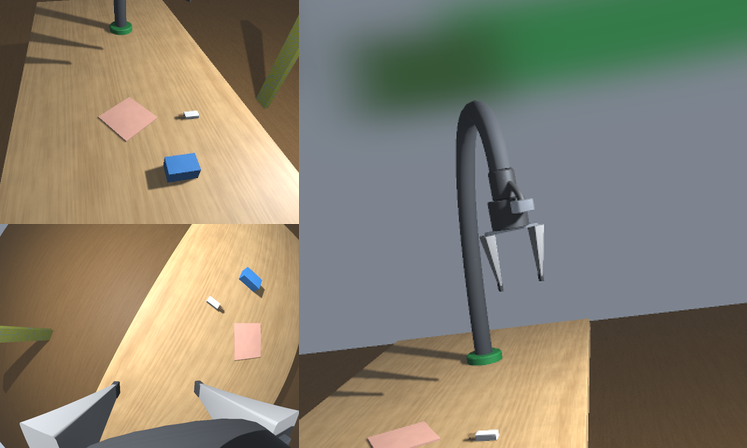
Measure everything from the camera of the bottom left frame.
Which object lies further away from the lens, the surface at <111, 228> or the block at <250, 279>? the surface at <111, 228>
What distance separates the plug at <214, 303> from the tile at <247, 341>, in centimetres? 15.4 centimetres
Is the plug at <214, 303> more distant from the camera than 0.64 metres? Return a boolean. false
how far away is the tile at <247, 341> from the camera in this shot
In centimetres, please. 35.1 centimetres
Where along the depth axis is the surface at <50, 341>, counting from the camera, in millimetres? 1219 millimetres
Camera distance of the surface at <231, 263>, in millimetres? 354 millimetres
